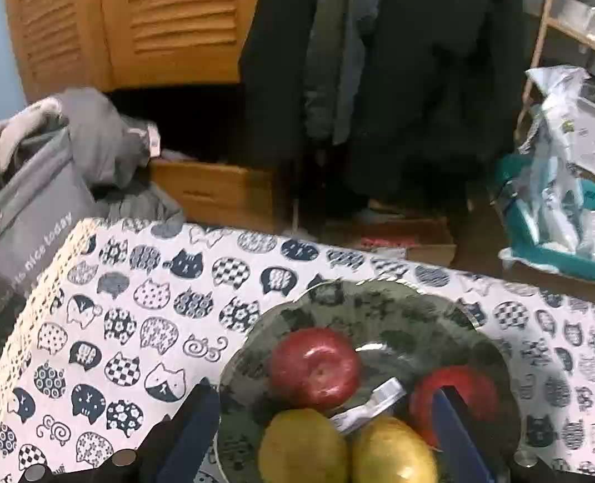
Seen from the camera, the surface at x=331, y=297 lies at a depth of 33.0 cm.
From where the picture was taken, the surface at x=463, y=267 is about 65.0 cm away.
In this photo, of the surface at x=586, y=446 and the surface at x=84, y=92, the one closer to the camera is the surface at x=586, y=446.
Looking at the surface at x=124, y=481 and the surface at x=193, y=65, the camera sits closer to the surface at x=124, y=481.
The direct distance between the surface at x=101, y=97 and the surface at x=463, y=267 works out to 84.3 cm.
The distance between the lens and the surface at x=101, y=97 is 59.5 cm.
